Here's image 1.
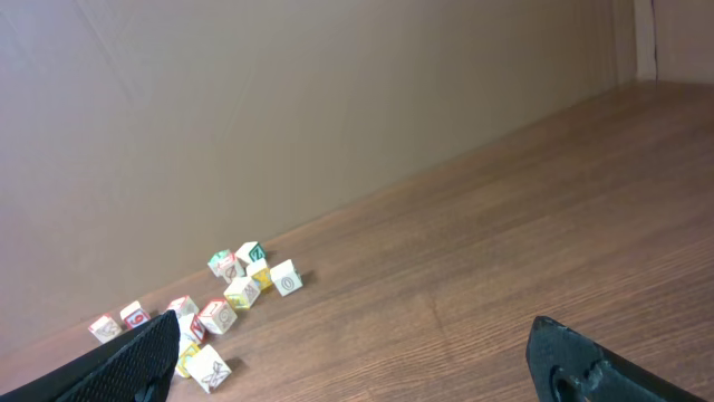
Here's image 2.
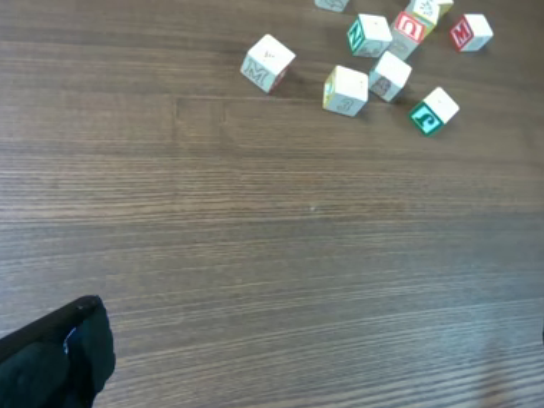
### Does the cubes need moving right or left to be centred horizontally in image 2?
left

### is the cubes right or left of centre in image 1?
left

